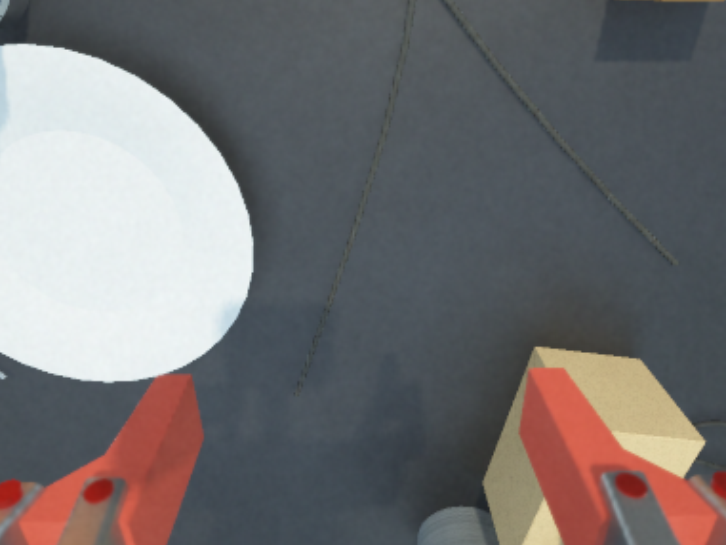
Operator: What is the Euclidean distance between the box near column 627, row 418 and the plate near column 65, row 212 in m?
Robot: 0.300
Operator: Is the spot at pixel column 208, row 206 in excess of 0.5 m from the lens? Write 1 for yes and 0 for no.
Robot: 0
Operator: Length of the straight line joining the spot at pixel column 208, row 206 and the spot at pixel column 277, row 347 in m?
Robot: 0.097
